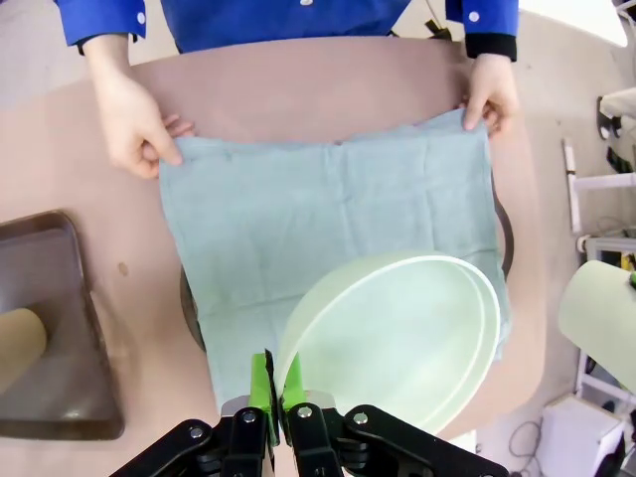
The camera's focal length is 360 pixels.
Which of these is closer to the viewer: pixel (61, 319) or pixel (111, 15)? pixel (111, 15)
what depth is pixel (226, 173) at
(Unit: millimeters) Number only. 374
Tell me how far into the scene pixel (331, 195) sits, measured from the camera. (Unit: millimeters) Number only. 408
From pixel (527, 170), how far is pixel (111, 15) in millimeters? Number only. 572
